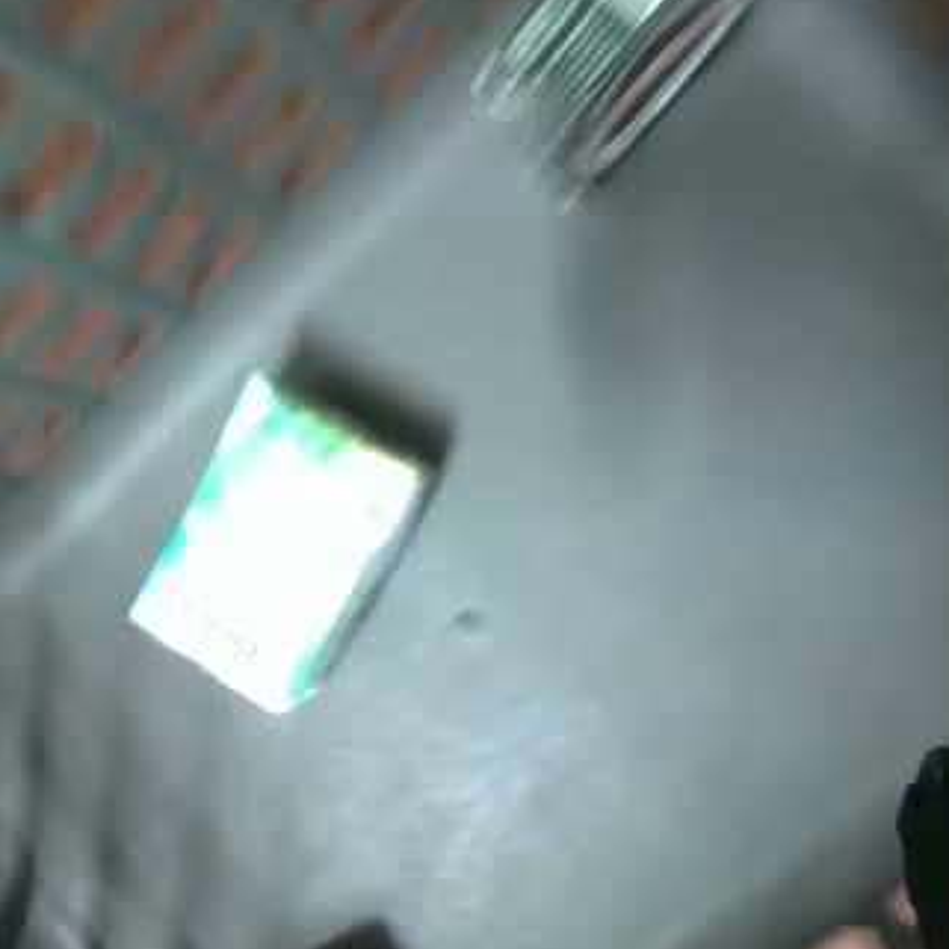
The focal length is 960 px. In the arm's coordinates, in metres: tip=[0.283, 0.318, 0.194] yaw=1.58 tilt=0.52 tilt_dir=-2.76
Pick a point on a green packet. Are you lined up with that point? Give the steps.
Green packet: pixel (308, 498)
Spot straight below the gripper: (552, 605)
Error right in the image ≈ -0.061 m
Error up in the image ≈ 0.029 m
Image right, in the arm's axes = (cos(yaw), sin(yaw)) = (cos(1.58), sin(1.58)) = (-0.009, 1.000)
Image up, in the arm's axes = (-sin(yaw), cos(yaw)) = (-1.000, -0.009)
Move = error right * image right + error up * image up = -0.061 * (-0.009, 1.000) + 0.029 * (-1.000, -0.009) = (-0.028, -0.061) m
Target = tip + move = (0.283, 0.318) + (-0.028, -0.061) = (0.255, 0.257) m
Length of the move = sqrt((-0.028)^2 + (-0.061)^2) = 0.067 m
Lined up (within 0.02 m)? 0.067 >= 0.02, so no
